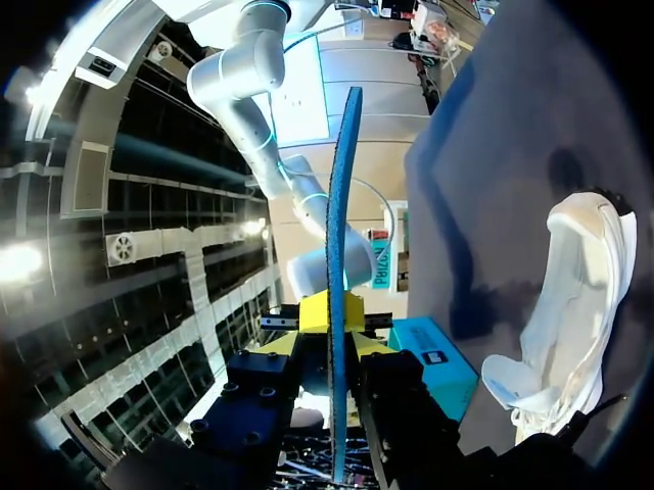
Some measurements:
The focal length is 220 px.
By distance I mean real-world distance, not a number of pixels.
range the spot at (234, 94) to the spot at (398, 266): 1.64 m
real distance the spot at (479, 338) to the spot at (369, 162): 1.96 m
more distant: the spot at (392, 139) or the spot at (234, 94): the spot at (392, 139)
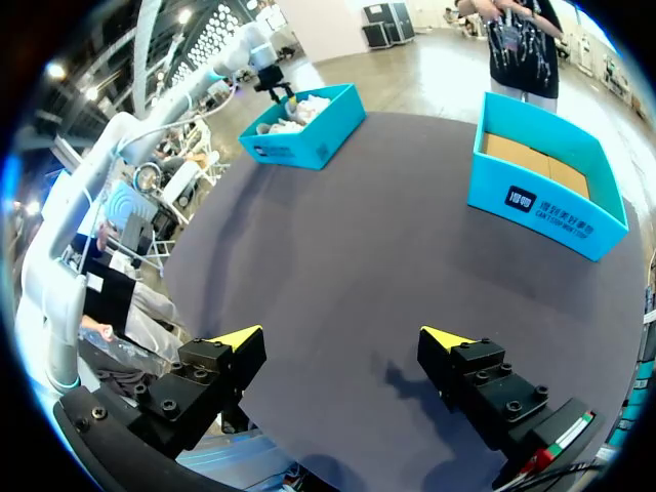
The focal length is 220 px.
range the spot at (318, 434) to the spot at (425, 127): 0.81 m
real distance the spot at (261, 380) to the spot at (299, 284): 0.24 m
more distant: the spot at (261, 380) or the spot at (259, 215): the spot at (259, 215)
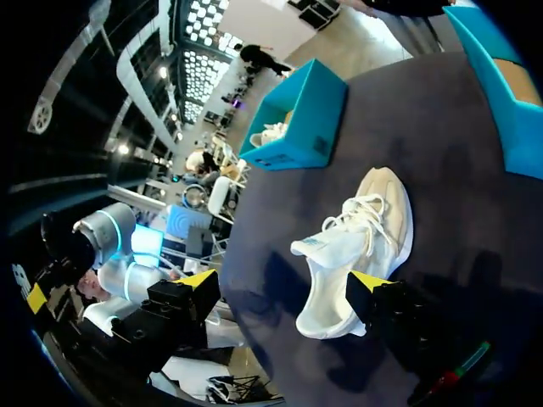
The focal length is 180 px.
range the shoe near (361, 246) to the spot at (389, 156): 0.21 m
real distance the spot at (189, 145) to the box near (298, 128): 7.86 m
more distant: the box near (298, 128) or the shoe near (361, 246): the box
